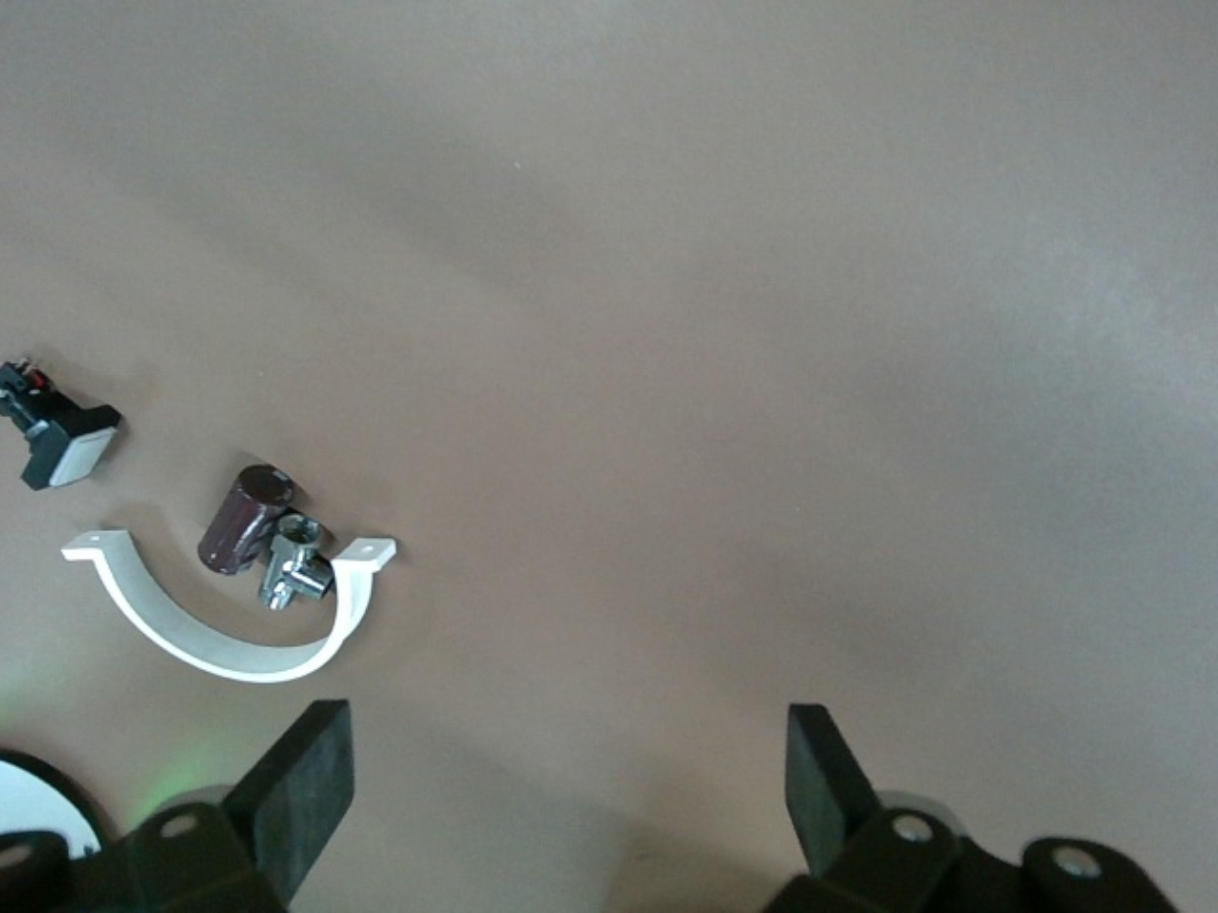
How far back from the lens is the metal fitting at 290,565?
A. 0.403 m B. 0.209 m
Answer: A
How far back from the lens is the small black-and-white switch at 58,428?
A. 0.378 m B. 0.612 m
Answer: A
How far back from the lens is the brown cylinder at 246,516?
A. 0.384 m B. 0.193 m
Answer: A
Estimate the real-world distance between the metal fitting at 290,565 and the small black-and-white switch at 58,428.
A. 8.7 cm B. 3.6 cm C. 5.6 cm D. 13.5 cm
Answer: D
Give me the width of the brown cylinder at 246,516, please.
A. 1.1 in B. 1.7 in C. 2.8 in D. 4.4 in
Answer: A
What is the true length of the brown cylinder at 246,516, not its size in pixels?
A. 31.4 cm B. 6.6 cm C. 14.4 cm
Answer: B
